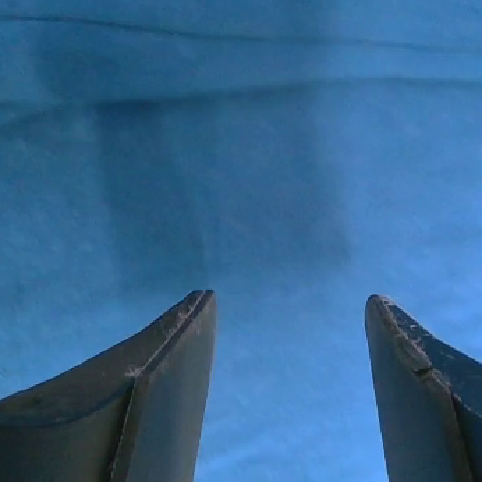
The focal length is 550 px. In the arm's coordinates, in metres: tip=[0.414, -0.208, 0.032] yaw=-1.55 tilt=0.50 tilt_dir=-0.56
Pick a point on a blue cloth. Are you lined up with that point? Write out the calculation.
Blue cloth: at (454, 107)
Where the gripper would land: (274, 278)
Gap right in the picture ≈ 0.052 m
Gap up in the picture ≈ 0.049 m
Picture right, in the arm's axes = (cos(yaw), sin(yaw)) = (cos(-1.55), sin(-1.55)) = (0.021, -1.000)
Picture up, in the arm's axes = (-sin(yaw), cos(yaw)) = (1.000, 0.021)
Move = gap right · picture right + gap up · picture up = 0.052 · (0.021, -1.000) + 0.049 · (1.000, 0.021) = (0.050, -0.051) m
Goal = tip + move = (0.414, -0.208) + (0.050, -0.051) = (0.464, -0.259) m
Distance to move = √(0.050² + (-0.051)²) = 0.071 m
Lined up (within 0.02 m)? 0.071 ≥ 0.02, so no
